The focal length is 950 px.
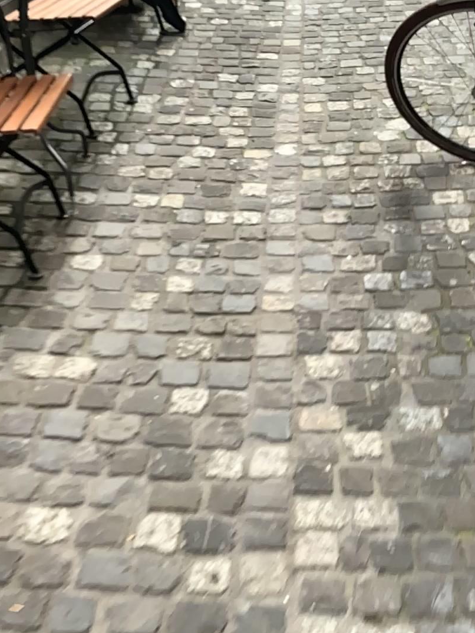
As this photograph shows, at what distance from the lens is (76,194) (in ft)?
10.5

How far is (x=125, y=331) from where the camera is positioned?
2.53 m

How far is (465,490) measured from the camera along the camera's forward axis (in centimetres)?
198

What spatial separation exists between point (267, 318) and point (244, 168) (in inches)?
38.6

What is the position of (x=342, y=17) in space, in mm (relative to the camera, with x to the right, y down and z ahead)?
(549, -1566, 4919)

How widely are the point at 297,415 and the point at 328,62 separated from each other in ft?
8.40

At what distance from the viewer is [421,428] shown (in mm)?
2152

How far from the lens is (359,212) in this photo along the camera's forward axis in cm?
306

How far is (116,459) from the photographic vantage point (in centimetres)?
210

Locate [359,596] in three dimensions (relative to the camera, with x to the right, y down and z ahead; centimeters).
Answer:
(23, 52, 177)

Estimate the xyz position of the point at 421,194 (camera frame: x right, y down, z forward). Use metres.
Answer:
(0.61, -0.41, 3.13)

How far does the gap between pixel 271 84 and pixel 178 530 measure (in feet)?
8.62

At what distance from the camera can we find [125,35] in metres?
4.65

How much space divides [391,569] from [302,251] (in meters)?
1.25

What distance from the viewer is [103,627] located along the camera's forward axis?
1723 mm

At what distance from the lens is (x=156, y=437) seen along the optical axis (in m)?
2.16
